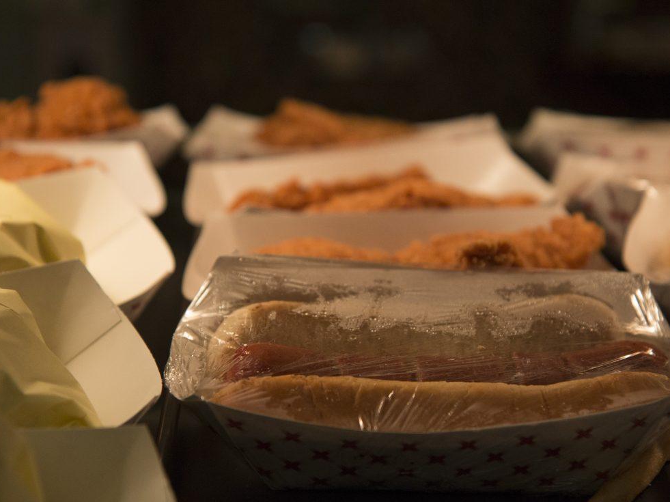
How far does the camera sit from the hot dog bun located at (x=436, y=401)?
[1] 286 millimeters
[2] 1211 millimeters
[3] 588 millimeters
1
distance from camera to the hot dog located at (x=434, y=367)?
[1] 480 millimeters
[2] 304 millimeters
2
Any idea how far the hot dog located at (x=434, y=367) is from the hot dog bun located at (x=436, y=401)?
21 millimeters
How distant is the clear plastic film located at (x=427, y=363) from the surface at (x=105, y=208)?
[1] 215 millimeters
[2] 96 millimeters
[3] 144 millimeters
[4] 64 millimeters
1
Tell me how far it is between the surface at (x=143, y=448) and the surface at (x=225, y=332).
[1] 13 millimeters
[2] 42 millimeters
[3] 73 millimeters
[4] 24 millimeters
3
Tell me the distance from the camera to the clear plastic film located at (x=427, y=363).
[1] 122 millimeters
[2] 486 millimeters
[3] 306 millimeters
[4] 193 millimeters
3
